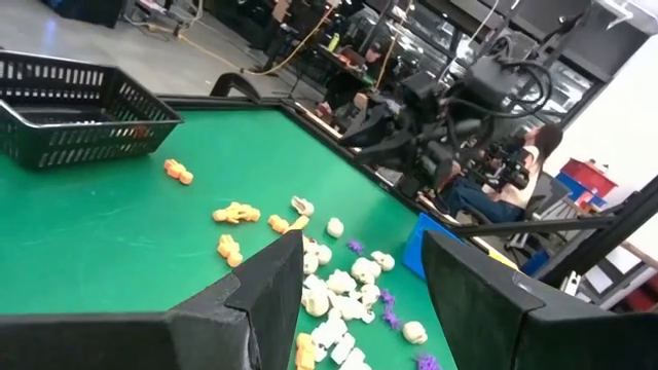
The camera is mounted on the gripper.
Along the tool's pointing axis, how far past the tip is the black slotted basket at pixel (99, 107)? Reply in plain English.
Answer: The forward distance from the fingertips along the gripper's axis to the black slotted basket at pixel (99, 107) is 30.5 cm.
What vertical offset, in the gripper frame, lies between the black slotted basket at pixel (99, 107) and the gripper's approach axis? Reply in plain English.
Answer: In the tool frame, the up-or-down offset from the tool line to the black slotted basket at pixel (99, 107) is 1.0 cm up.
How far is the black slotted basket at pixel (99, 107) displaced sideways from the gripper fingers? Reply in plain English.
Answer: With respect to the gripper tips, the lateral displacement of the black slotted basket at pixel (99, 107) is 28.9 cm left.
